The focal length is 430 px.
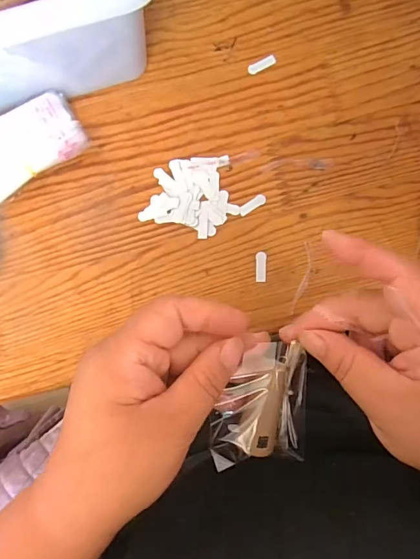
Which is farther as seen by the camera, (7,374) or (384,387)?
(7,374)

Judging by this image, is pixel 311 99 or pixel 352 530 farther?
pixel 311 99

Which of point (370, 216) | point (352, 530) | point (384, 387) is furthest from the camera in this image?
point (370, 216)

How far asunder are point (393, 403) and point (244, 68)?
266 mm

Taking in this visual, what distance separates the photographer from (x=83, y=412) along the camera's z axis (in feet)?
0.631

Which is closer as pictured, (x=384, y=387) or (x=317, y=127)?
(x=384, y=387)

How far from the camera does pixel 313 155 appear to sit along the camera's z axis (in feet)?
1.066

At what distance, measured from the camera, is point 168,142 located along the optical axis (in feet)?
1.079

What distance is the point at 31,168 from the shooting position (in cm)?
31.0

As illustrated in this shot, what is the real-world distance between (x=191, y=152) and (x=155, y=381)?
193 mm

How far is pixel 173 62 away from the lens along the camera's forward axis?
335 mm

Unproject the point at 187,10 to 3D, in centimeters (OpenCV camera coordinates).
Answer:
(-1.8, -21.3, 33.8)

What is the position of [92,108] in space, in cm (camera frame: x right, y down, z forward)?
(-9.3, -13.6, 33.8)

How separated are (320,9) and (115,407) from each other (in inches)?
12.97

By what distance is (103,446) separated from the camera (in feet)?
0.604

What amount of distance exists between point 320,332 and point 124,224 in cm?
17.7

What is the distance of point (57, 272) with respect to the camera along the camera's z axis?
12.88 inches

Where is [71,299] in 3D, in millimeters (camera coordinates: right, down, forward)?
(-106, 15, 325)

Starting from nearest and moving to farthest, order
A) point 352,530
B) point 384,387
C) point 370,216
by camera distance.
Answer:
1. point 384,387
2. point 352,530
3. point 370,216

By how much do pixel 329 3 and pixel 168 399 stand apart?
1.058ft

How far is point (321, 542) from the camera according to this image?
0.262 meters

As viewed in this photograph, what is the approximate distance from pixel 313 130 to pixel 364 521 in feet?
0.888

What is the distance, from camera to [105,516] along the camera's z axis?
0.189 metres
